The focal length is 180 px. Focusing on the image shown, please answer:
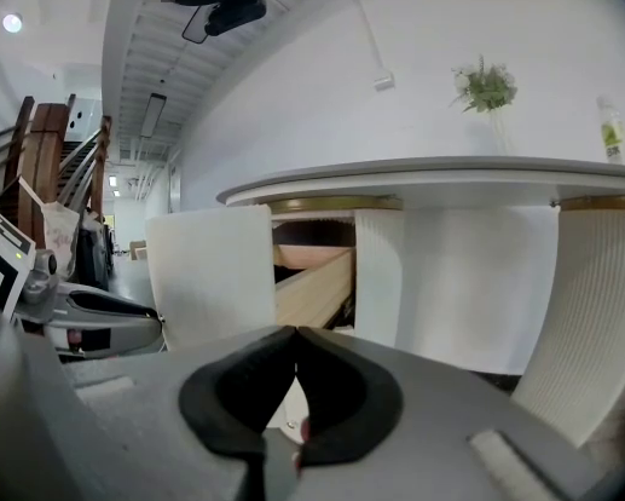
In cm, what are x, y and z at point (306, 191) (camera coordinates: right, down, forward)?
(-0.9, -8.9, 27.0)

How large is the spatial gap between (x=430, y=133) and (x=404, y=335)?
84.3 cm

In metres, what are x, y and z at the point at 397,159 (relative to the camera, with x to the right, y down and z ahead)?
(0.105, -0.109, 0.198)

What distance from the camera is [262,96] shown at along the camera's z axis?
1.078m

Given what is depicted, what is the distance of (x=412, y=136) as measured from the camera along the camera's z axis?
24.34 inches

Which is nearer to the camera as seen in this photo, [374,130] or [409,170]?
[409,170]

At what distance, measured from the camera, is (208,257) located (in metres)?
0.126

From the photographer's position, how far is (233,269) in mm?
126

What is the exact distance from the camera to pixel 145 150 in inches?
111.53

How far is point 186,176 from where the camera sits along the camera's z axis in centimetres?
220.9

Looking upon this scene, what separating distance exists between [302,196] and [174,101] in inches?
126.28

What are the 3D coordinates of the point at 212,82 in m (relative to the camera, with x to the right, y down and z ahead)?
(-1.270, -2.164, 1.613)

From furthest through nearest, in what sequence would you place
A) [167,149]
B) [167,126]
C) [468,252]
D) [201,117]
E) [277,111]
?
[167,149]
[167,126]
[201,117]
[277,111]
[468,252]

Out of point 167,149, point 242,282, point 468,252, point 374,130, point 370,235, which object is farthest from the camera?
point 167,149

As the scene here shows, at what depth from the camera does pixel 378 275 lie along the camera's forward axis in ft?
1.144

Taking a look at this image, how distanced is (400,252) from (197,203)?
2.337 meters

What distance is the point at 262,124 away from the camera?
1111 mm

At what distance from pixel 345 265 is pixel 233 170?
1.478 metres

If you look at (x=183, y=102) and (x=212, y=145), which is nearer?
(x=212, y=145)

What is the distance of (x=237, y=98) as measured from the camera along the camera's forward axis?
4.192ft

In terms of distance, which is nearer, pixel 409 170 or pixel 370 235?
pixel 409 170

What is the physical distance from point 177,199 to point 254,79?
96.75 inches

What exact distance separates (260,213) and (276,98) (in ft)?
4.450
